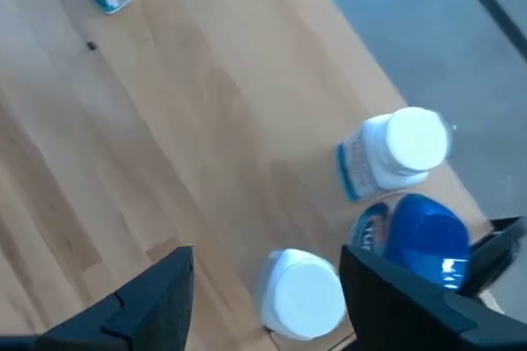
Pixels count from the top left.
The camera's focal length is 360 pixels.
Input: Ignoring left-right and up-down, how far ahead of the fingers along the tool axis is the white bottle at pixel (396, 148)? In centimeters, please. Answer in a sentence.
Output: The forward distance from the fingertips along the approach axis to the white bottle at pixel (396, 148) is 11.0 cm.
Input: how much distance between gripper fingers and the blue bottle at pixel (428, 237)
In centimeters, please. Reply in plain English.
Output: Straight-line range from the fingertips to the blue bottle at pixel (428, 237): 12.7 cm.
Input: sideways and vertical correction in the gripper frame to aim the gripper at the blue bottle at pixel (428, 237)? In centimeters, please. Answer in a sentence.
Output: To line the gripper up with the blue bottle at pixel (428, 237) in its own frame, it should move 9.3 cm to the right and 3.2 cm down.
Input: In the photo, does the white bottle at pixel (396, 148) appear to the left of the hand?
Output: No
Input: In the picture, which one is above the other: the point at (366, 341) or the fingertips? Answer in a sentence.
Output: The fingertips appear above the point at (366, 341) in the picture.
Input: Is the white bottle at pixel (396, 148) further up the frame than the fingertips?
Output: Yes.
